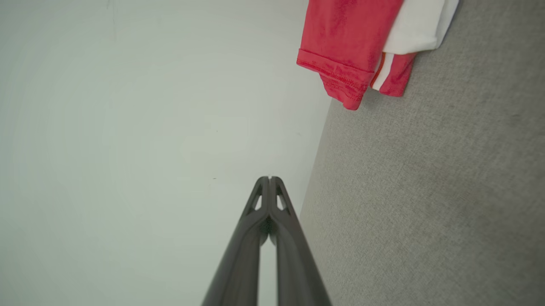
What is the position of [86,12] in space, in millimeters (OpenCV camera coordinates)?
(-357, -272, 382)

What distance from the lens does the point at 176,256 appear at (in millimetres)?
546

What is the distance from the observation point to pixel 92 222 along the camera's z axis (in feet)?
1.68

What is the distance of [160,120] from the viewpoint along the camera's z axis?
440mm

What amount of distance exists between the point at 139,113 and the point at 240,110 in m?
0.21

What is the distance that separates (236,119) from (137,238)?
39.6cm

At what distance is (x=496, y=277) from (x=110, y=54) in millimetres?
588

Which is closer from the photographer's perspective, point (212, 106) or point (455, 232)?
point (455, 232)

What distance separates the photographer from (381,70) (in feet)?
0.57

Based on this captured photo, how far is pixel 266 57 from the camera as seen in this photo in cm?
43.0

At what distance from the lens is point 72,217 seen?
0.51 metres

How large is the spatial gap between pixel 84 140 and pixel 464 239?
0.63 meters

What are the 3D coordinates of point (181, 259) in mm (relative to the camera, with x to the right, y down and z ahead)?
(-239, 283, 552)

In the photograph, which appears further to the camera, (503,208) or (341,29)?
(341,29)

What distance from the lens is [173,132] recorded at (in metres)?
0.45

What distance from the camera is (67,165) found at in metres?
0.47

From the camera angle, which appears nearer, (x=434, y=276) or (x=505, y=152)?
(x=505, y=152)

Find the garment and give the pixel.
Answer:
[349, 47]
